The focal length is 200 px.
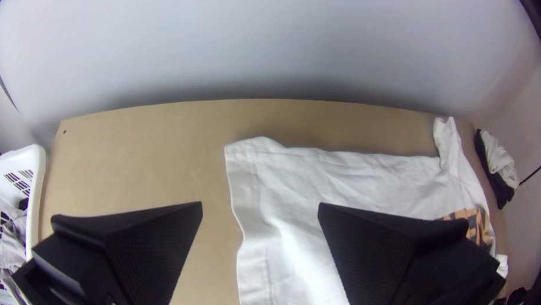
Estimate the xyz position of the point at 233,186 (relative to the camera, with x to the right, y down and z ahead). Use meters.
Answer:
(-0.037, 0.035, 0.203)

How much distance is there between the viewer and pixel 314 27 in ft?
0.95

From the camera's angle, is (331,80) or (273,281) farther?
(331,80)

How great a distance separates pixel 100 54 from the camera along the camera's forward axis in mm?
226

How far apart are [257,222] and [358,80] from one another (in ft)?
1.27

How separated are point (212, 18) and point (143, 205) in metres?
0.27

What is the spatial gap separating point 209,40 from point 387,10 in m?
0.33

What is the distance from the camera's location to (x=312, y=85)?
411 mm

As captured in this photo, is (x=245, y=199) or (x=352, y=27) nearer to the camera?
(x=245, y=199)

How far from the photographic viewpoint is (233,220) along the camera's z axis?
0.19m

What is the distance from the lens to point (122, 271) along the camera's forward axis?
39 mm

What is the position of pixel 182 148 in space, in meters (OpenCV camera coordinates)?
(-0.100, -0.005, 0.214)

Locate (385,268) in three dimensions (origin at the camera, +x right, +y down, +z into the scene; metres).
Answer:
(0.040, 0.039, 0.052)

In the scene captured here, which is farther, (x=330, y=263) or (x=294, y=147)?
(x=294, y=147)

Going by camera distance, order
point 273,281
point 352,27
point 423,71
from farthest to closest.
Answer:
point 423,71, point 352,27, point 273,281

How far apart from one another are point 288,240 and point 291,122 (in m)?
0.15

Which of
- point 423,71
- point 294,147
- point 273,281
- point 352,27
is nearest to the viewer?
point 273,281

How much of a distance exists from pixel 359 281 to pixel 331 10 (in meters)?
0.35

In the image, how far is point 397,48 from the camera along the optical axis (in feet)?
1.10

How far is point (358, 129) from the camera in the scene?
0.28m

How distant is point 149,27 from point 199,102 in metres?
0.16

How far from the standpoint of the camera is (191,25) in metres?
0.25

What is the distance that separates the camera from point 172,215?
0.236 feet
